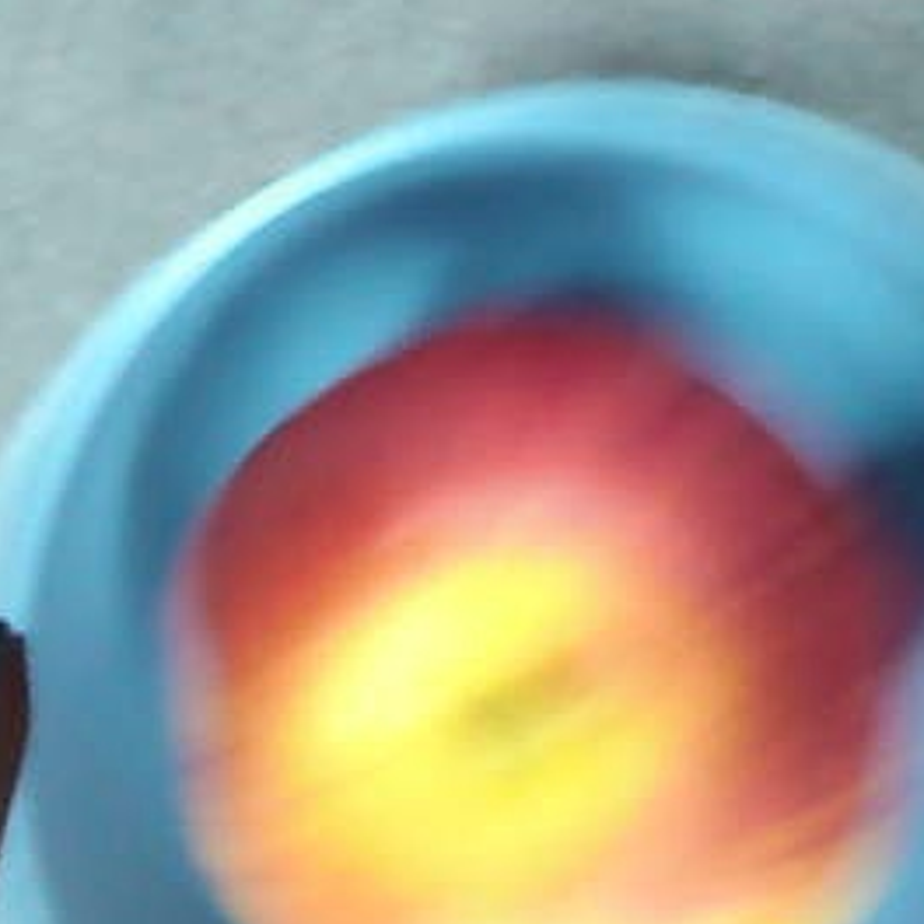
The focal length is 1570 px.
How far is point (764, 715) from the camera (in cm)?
14.7
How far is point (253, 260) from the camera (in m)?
0.17
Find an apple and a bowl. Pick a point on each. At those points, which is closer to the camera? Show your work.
Apple: at (537, 642), depth ≈ 14.6 cm
Bowl: at (855, 295), depth ≈ 18.0 cm
Compare the depths: 14.6 < 18.0
Answer: apple
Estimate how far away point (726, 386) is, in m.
0.15
